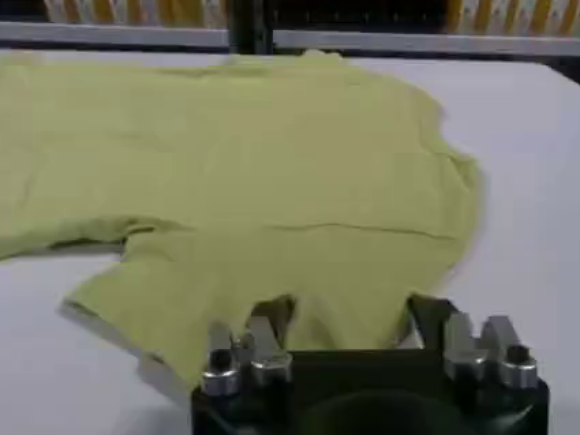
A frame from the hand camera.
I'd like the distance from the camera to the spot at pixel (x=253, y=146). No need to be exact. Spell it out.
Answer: fifteen inches
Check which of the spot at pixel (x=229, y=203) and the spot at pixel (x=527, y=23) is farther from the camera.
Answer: the spot at pixel (x=527, y=23)
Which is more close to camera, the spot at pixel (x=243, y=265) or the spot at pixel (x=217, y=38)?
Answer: the spot at pixel (x=243, y=265)
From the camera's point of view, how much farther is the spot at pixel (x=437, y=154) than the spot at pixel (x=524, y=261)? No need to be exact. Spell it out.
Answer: four inches
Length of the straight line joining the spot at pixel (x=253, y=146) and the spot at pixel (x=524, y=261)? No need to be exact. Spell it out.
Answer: nine inches
